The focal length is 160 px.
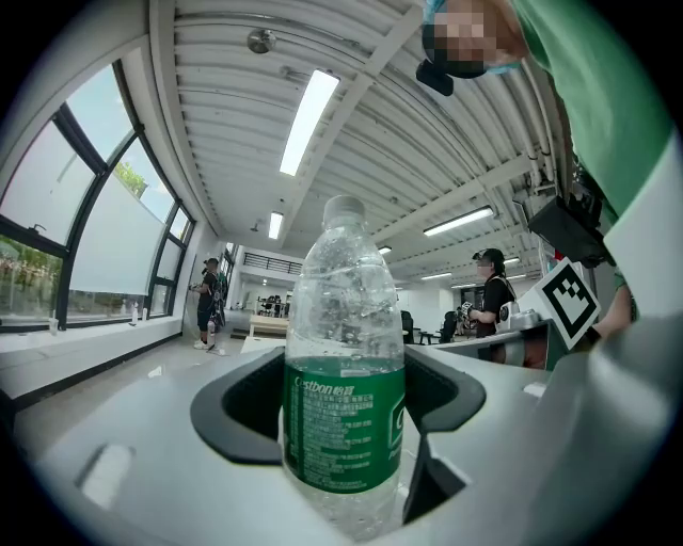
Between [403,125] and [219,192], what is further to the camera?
[219,192]

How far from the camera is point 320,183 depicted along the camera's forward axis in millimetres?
2279

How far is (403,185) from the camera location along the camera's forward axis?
2.108m

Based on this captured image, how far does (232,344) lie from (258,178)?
10.622ft

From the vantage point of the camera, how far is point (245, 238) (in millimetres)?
4360

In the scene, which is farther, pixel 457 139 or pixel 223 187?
pixel 223 187

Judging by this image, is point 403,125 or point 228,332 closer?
point 403,125

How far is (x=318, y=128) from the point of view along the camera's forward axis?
1398mm

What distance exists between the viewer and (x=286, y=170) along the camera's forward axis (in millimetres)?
1614

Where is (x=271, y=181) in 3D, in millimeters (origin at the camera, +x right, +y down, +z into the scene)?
(-1089, -1403, 2246)

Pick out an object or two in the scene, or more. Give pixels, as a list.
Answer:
- clear plastic bottle (344, 373)

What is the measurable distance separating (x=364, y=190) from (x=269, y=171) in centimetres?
145.3

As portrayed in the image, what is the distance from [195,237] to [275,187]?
2.311 m

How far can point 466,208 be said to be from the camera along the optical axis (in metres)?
2.304

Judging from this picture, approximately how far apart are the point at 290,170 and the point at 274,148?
46.1 cm

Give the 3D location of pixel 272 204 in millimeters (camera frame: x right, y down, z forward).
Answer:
(-1308, -1279, 2846)

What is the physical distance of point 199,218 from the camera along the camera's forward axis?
276.2cm

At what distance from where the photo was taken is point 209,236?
3382mm
